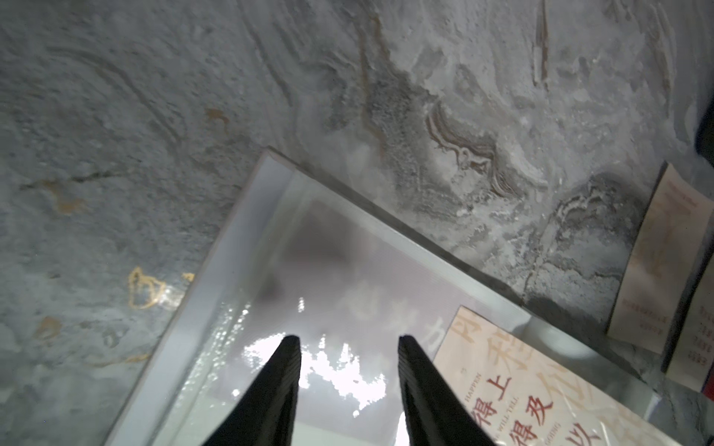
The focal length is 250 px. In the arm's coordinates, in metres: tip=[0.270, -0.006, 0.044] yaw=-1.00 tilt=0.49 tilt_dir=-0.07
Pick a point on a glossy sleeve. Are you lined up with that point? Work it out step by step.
Glossy sleeve: pixel (328, 270)
Spot straight below the gripper: (334, 316)
Gap right in the picture ≈ -0.003 m
Gap up in the picture ≈ 0.022 m
Picture right, in the arm's axes = (cos(yaw), sin(yaw)) = (cos(-1.00), sin(-1.00)) = (0.540, -0.841)
Picture up, in the arm's axes = (-sin(yaw), cos(yaw)) = (0.841, 0.540)
Move = gap right × picture right + gap up × picture up = -0.003 × (0.540, -0.841) + 0.022 × (0.841, 0.540) = (0.017, 0.014) m
Goal = tip + move = (0.270, -0.006) + (0.017, 0.014) = (0.287, 0.008) m
Length of the move = √(0.017² + 0.014²) = 0.022 m
Lined up (within 0.02 m)? 0.022 ≥ 0.02, so no
